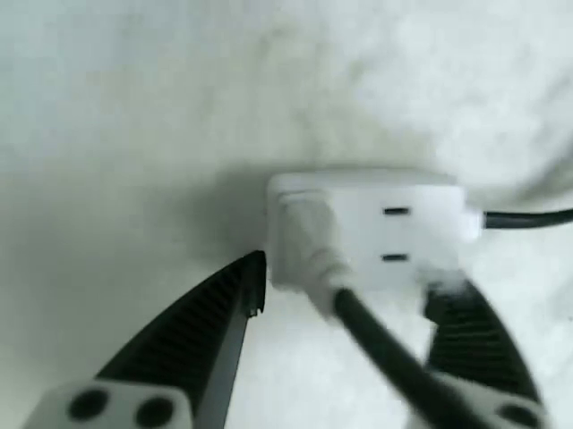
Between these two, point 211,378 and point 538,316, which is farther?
point 538,316

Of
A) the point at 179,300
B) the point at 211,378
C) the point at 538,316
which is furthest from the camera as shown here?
the point at 538,316

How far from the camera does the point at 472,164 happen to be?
115mm

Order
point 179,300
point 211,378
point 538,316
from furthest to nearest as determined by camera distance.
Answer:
point 538,316, point 179,300, point 211,378

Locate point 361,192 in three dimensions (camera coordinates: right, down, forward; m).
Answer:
(0.017, -0.006, 0.101)

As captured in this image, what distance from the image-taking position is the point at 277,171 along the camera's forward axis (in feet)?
0.378

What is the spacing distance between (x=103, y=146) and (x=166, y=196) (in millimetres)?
22

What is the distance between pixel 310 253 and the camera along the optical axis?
9.2 cm

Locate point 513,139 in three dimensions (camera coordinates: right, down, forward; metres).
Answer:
(0.061, -0.021, 0.113)

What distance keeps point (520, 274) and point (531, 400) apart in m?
0.055

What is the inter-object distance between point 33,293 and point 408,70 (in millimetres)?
126

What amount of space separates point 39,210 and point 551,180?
0.147 metres

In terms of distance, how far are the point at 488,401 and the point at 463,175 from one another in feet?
0.209

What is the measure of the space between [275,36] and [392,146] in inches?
1.71

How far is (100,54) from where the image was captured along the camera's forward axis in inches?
4.27

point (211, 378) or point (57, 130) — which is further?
point (57, 130)

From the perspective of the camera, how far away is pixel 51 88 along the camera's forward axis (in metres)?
0.110

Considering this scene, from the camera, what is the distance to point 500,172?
4.54 inches

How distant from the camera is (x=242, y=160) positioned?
0.376 ft

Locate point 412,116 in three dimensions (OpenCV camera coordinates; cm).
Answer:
(3.3, -2.7, 11.2)

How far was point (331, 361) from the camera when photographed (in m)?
0.127

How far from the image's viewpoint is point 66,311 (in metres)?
0.123
